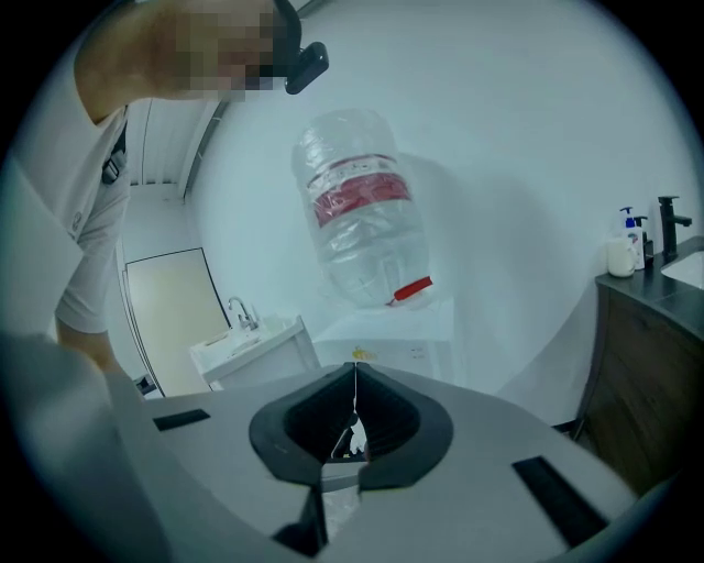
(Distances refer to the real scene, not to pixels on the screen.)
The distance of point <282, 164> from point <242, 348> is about 853 millimetres.
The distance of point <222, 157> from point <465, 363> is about 1978 millimetres.
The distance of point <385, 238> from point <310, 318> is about 611 millimetres.
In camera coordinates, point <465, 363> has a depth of 448 millimetres.
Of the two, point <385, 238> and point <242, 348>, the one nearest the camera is point <385, 238>.
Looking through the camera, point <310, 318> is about 770 millimetres away.
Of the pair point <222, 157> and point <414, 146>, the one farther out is point <222, 157>.
